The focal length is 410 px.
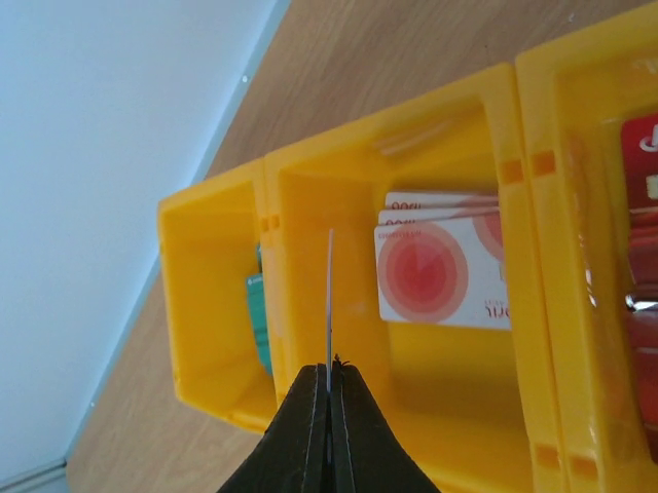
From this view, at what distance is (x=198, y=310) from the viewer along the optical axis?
289 mm

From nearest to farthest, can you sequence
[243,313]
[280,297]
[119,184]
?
[280,297], [243,313], [119,184]

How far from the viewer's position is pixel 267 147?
1.050 ft

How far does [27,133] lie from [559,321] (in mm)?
359

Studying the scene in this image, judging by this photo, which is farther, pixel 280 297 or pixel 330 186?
pixel 330 186

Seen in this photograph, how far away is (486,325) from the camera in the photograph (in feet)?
0.634

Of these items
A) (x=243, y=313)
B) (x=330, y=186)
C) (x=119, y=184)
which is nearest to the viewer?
(x=330, y=186)

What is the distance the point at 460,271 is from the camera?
0.201m

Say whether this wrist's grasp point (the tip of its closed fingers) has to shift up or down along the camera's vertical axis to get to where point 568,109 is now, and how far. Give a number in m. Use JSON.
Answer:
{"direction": "up", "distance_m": 0.074}

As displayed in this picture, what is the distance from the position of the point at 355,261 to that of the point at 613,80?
0.145 meters

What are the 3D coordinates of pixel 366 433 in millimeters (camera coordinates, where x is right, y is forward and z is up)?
(6, 61, -29)

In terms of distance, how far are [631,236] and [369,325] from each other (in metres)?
0.134

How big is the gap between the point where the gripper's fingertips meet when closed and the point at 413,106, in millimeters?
102

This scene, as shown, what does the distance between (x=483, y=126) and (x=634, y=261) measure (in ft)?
0.247

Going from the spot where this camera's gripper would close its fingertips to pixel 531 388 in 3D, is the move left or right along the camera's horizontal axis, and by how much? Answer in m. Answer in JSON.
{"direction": "right", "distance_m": 0.062}

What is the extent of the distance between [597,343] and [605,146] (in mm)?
90

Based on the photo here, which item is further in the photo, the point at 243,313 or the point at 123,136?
the point at 123,136

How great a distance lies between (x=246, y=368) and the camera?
1.019ft

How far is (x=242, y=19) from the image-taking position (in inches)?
12.63

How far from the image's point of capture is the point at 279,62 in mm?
309

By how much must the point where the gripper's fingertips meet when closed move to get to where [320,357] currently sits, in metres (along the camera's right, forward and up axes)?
(-0.004, 0.107, -0.023)

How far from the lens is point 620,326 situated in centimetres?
15.4

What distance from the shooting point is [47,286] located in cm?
42.4

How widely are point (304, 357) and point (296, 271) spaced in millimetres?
42

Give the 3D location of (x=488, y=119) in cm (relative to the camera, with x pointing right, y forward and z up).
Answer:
(5.2, 12.8, 3.9)

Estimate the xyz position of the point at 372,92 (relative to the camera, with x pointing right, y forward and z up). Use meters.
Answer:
(0.029, 0.251, 0.094)

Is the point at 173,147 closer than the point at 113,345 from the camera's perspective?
Yes
